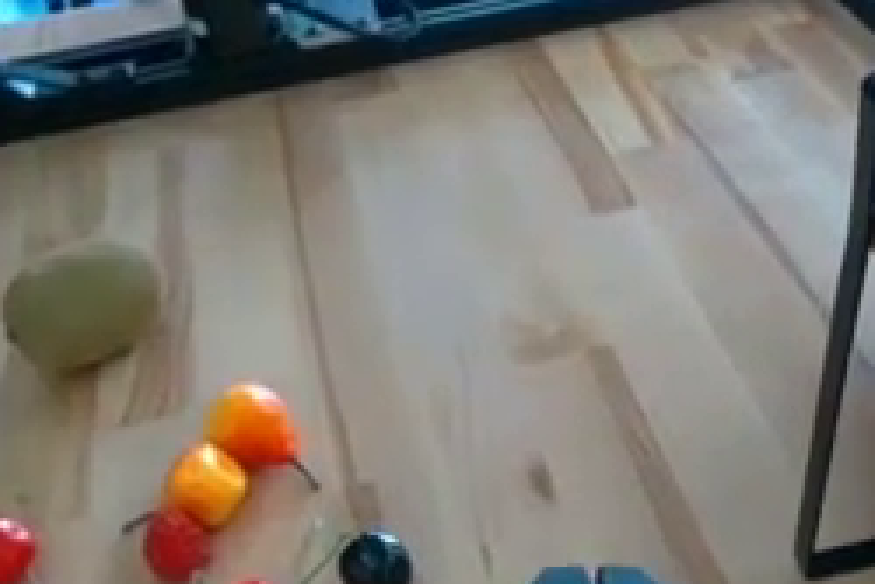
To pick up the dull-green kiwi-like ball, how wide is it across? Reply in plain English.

I'd say 0.049 m.

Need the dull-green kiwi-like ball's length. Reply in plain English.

Roughly 0.068 m at its longest.

